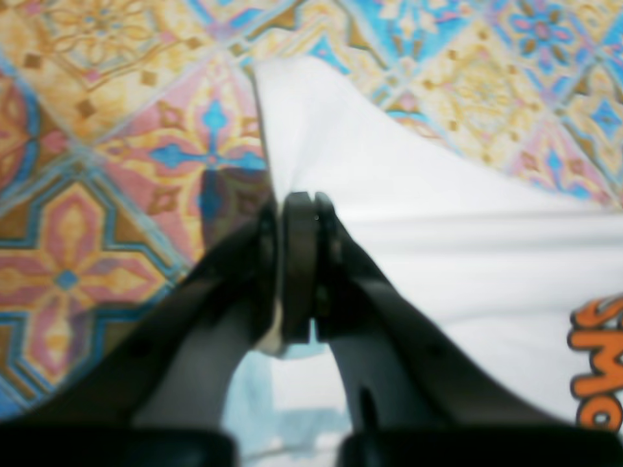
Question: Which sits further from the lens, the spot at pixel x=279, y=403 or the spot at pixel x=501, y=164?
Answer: the spot at pixel x=501, y=164

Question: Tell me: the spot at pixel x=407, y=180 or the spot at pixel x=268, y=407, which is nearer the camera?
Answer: the spot at pixel x=268, y=407

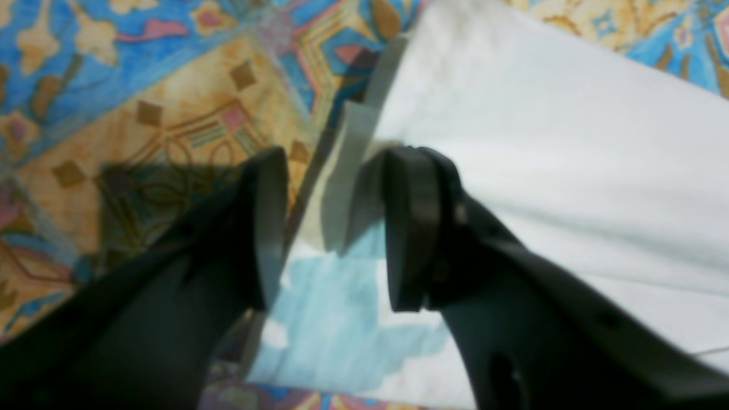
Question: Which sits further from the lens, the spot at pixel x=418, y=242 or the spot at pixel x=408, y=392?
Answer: the spot at pixel x=408, y=392

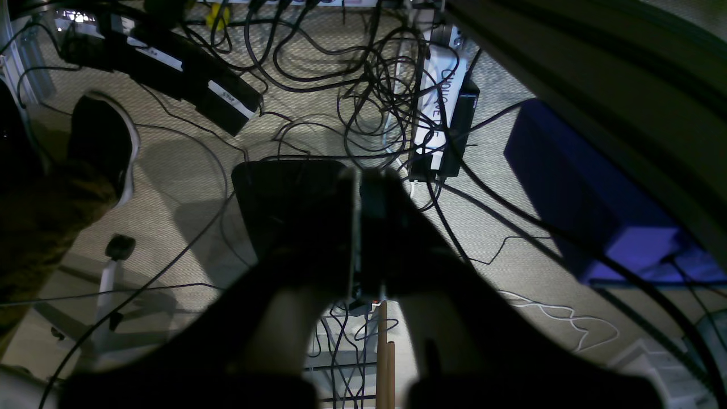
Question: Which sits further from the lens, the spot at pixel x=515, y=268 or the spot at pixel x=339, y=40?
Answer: the spot at pixel x=515, y=268

